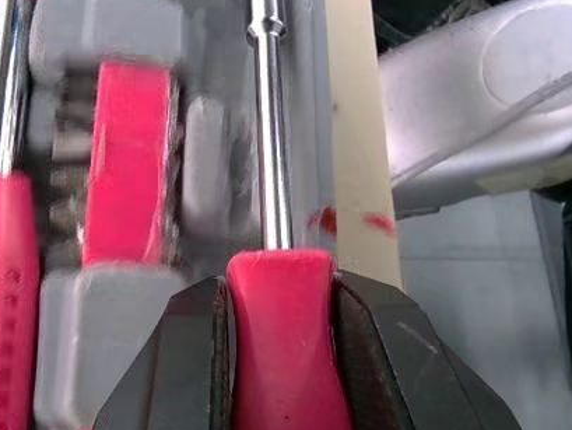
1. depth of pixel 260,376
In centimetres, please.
about 7.9 centimetres
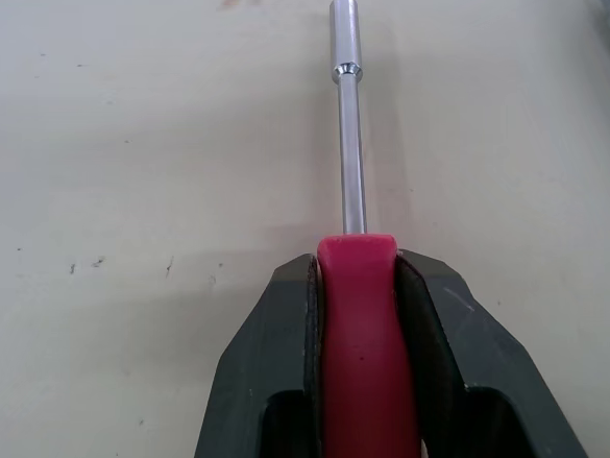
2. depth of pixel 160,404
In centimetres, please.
about 9.4 centimetres
